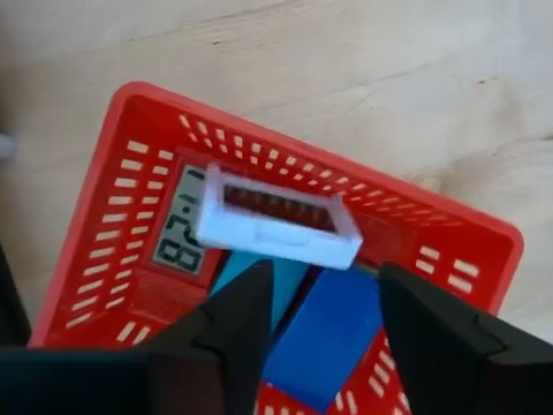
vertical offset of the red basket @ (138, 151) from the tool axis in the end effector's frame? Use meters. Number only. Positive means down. -0.028
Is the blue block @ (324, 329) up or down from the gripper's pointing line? down
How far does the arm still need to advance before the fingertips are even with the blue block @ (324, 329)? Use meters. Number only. 0.035
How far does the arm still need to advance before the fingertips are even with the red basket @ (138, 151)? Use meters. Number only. 0.046
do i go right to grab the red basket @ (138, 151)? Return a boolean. False
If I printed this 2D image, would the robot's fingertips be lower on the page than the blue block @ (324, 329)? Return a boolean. False
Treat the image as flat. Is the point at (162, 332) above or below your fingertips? Below
